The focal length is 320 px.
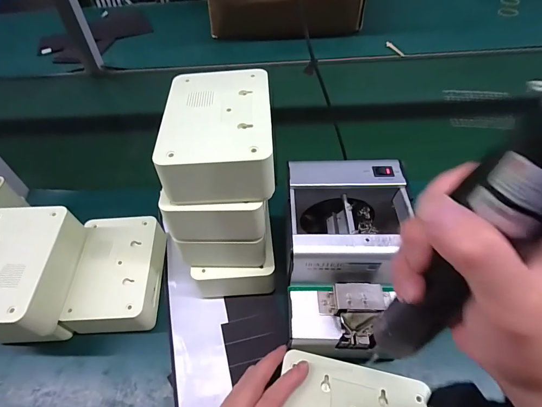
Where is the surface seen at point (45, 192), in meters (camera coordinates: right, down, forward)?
(-0.395, -0.019, 0.517)

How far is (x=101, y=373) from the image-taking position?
1.162ft

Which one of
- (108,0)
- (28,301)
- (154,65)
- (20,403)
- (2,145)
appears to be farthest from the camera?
(108,0)

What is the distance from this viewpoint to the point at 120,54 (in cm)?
81.3

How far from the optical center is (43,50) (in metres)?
0.823

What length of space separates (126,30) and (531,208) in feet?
3.588

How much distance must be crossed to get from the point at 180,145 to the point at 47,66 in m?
0.800

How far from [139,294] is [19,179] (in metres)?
0.326

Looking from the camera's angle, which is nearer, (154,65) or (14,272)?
(14,272)

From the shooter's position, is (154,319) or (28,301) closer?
(28,301)

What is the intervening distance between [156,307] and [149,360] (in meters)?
0.064

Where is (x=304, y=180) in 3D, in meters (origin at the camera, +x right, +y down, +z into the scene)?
(0.034, -0.025, 0.347)

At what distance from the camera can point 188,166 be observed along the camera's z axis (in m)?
0.263

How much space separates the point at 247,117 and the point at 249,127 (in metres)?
0.016

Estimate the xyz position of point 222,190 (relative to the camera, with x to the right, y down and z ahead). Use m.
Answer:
(-0.046, -0.012, 0.286)

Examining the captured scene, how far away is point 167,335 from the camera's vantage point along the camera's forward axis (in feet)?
1.245

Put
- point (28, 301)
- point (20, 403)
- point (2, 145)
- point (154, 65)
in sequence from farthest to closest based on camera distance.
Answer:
1. point (154, 65)
2. point (2, 145)
3. point (20, 403)
4. point (28, 301)

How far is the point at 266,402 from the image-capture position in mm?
287

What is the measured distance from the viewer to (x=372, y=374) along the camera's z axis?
31.8cm

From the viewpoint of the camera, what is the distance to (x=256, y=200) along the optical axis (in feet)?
0.974

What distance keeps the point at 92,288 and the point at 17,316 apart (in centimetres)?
8.5

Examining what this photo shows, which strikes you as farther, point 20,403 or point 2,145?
point 2,145

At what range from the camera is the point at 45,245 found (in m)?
0.328
